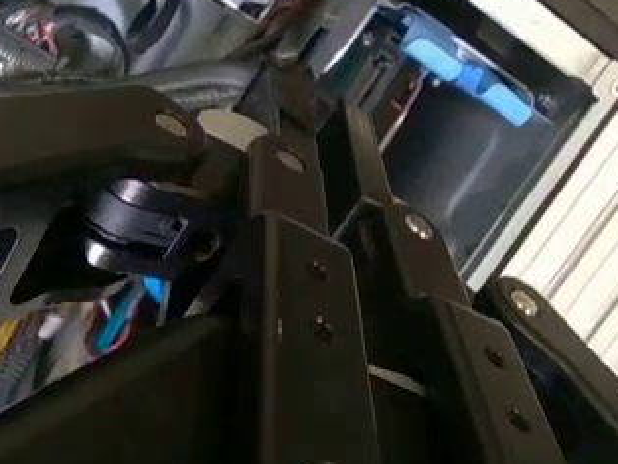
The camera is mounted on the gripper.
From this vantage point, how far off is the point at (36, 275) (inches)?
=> 3.9
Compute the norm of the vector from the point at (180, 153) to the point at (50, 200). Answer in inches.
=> 0.9
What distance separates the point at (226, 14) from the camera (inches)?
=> 13.5
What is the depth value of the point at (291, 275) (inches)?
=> 3.5
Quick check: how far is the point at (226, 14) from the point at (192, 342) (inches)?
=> 11.1
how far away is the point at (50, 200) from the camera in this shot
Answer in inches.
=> 3.7
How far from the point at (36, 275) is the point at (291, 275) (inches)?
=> 1.4
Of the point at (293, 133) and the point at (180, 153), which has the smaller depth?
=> point at (180, 153)
